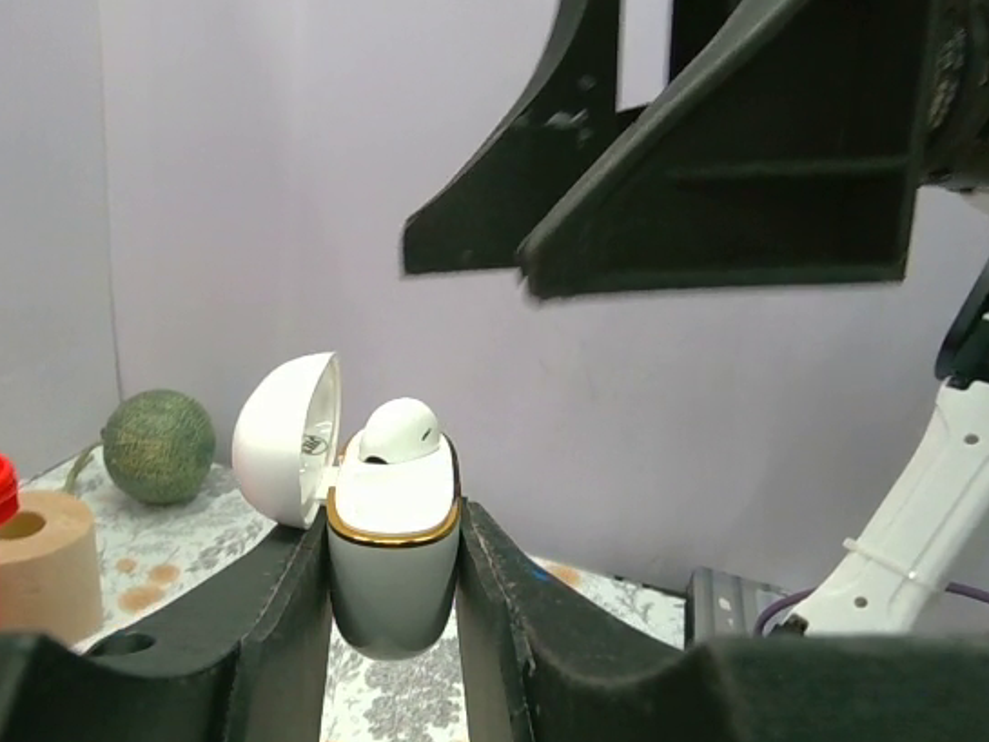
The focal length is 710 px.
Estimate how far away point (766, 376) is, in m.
0.67
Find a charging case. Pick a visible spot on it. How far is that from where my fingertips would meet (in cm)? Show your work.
Where the fingertips would meet: at (394, 513), depth: about 14.9 cm
Charging case: at (392, 512), depth: about 11.7 cm
Ahead = object depth - fingertip depth = 11.7 - 14.9 = -3.2 cm
Right of the fingertips: about 0.0 cm
Down from the fingertips: about -0.4 cm
Straight-line distance = sqrt(ahead^2 + right^2 + down^2) = sqrt((-3.2)^2 + 0.0^2 + (-0.4)^2) = 3.2 cm
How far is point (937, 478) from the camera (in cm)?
43.1
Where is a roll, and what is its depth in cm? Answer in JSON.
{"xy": [46, 583], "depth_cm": 52.1}
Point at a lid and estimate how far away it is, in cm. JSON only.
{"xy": [283, 449], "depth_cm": 11.0}
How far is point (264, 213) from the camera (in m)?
0.78
